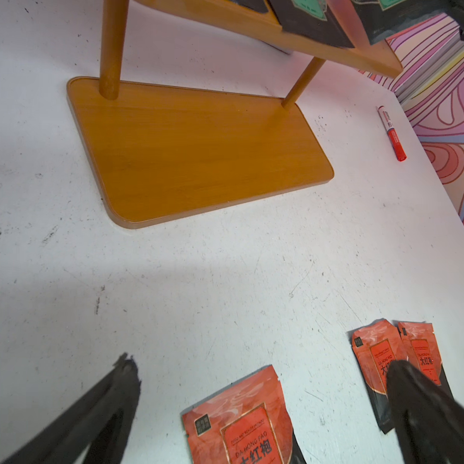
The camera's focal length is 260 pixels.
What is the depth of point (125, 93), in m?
0.238
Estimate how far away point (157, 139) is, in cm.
23.7
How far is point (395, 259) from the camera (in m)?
0.390
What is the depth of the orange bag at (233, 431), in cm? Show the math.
True size ≈ 7.7 cm
Opposite edges: (189, 445), (288, 414)
Size in pixels = √((288 − 189)² + (445 − 414)²) = 104 px
Distance = focal length × true size / size in pixels = 260 × 7.7 / 104 = 19.2 cm
